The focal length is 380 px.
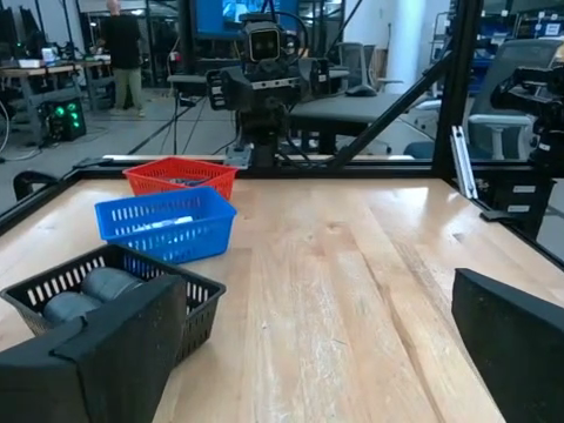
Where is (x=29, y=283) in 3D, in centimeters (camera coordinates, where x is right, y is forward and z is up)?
(-22.0, 32.9, -6.3)

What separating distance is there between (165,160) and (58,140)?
14.741 ft

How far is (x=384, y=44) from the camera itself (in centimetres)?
447.3

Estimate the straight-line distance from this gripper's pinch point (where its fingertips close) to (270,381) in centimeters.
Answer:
22.2

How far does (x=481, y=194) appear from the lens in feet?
2.531

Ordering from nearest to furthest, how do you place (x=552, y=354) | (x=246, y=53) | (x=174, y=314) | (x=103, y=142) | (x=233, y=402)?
1. (x=552, y=354)
2. (x=174, y=314)
3. (x=233, y=402)
4. (x=246, y=53)
5. (x=103, y=142)

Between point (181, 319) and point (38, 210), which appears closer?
point (181, 319)

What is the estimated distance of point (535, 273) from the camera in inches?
17.44

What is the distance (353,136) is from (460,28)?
1.654ft

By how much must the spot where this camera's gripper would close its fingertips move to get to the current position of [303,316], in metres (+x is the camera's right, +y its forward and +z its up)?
(0.011, 0.263, -0.083)

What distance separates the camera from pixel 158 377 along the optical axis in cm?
8.7

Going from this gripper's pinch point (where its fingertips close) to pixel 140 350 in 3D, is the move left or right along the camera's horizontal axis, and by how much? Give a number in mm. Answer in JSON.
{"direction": "left", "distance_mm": 40}

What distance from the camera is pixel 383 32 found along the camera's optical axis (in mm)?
4425

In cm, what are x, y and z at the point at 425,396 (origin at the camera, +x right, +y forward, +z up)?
(10.9, 28.5, -14.0)

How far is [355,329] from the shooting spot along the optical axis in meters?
0.354

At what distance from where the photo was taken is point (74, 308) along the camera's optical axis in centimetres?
30.7

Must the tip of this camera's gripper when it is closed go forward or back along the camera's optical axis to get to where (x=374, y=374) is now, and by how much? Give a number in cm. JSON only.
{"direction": "forward", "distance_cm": 19.6}

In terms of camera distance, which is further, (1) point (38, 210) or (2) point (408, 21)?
(2) point (408, 21)

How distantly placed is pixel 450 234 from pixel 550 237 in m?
2.262

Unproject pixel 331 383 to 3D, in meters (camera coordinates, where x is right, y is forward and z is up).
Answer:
(0.039, 0.296, -0.135)

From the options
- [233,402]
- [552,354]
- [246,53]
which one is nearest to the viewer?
[552,354]

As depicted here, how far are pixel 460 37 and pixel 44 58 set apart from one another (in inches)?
193.88

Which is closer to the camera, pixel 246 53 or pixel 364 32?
pixel 246 53

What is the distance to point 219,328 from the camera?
1.163ft

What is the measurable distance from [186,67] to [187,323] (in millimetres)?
1206

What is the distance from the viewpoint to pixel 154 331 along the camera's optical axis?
0.084m
